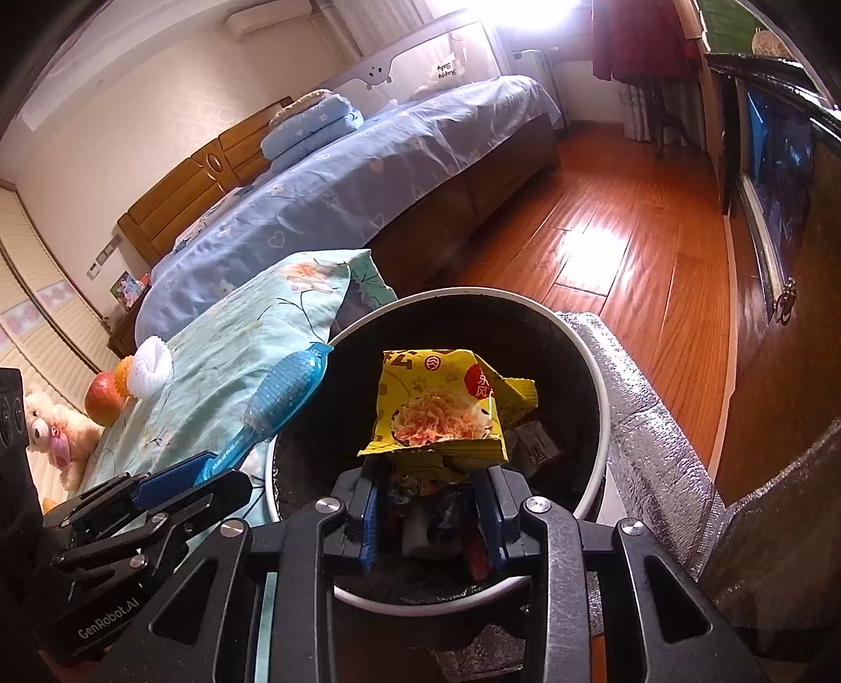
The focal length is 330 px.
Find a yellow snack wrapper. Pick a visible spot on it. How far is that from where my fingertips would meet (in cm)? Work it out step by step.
Where the fingertips would meet: at (430, 450), depth ≈ 12.9 cm
Yellow snack wrapper: at (445, 406), depth ≈ 10.5 cm
Ahead = object depth - fingertip depth = 10.5 - 12.9 = -2.4 cm
Right of the fingertips ≈ 0.5 cm
Down from the fingertips ≈ -2.2 cm
Straight-line distance = √(ahead² + right² + down²) = √((-2.4)² + 0.5² + (-2.2)²) = 3.3 cm
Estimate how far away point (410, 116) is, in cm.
74.7
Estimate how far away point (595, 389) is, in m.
0.14
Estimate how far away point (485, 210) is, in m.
1.05
